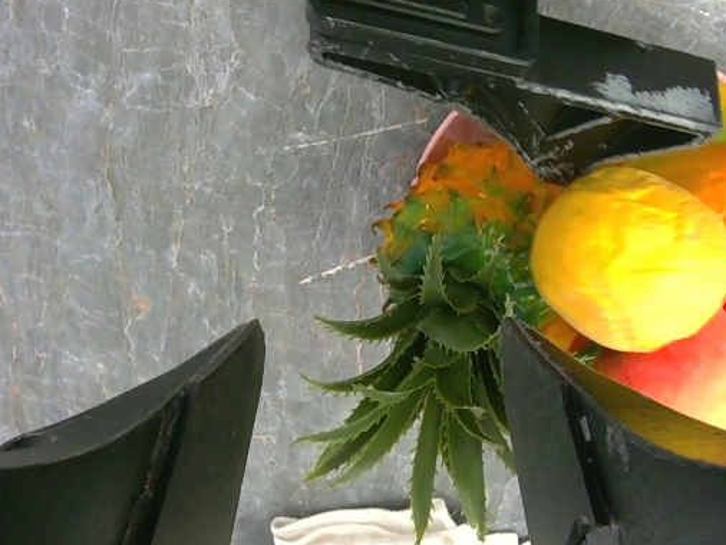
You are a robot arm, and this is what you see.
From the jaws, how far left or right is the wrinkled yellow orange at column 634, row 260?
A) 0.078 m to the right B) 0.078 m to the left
A
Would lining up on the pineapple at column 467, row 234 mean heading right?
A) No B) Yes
B
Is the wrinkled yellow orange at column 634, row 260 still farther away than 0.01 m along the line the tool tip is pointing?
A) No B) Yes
B
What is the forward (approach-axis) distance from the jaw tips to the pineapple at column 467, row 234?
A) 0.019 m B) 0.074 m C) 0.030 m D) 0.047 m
B
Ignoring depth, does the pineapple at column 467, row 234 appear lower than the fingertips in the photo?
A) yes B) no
B
